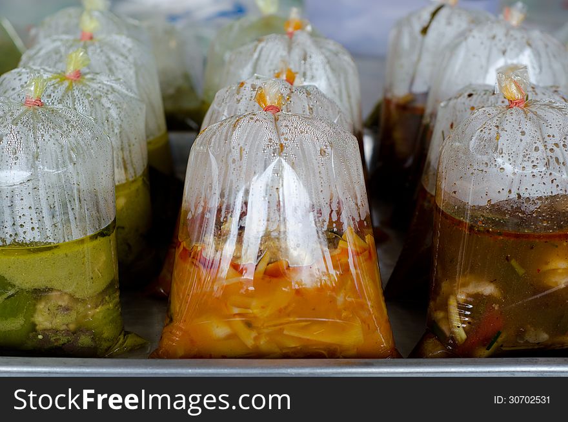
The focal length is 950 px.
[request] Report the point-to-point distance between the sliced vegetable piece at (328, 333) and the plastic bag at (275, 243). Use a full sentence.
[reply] The distance from the sliced vegetable piece at (328, 333) to the plastic bag at (275, 243) is 6.7 centimeters.
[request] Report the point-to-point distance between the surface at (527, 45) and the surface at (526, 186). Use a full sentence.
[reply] The distance from the surface at (527, 45) to the surface at (526, 186) is 23.5 centimeters.
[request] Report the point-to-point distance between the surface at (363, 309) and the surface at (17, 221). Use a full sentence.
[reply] The distance from the surface at (363, 309) to the surface at (17, 221) is 22.0 centimeters.
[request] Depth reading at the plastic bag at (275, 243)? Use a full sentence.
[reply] The estimated depth of the plastic bag at (275, 243) from the camera is 57.9 centimeters.
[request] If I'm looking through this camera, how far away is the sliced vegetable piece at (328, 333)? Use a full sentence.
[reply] The camera is separated from the sliced vegetable piece at (328, 333) by 59.0 centimeters.
